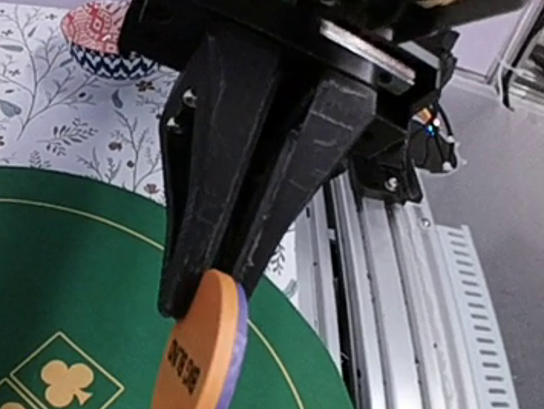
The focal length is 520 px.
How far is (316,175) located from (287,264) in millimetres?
252

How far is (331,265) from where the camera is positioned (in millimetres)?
405

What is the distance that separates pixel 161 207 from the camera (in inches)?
15.24

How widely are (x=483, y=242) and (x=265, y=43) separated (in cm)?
39.2

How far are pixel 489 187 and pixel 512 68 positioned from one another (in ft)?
0.913

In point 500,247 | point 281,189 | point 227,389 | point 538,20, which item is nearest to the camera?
point 227,389

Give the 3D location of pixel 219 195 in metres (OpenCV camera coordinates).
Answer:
(-0.013, -0.002, 0.135)

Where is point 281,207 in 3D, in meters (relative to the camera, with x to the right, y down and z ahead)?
(0.002, 0.001, 0.139)

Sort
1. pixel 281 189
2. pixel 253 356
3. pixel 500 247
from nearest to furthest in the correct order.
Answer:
pixel 281 189 < pixel 253 356 < pixel 500 247

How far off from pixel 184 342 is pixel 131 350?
0.635 ft

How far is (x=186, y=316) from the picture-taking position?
0.135 meters

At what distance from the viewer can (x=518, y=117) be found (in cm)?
67.9

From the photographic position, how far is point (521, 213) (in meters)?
0.517

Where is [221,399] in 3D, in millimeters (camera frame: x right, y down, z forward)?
(-10, 39, 100)

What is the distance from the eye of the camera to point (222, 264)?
139 millimetres

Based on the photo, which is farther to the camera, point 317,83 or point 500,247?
point 500,247

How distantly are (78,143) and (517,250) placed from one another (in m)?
0.416

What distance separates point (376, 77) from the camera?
154 millimetres

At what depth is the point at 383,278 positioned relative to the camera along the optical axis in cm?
40.1

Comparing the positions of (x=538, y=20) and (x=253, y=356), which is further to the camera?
(x=538, y=20)

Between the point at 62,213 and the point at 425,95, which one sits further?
the point at 62,213

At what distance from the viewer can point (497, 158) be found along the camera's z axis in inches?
22.83
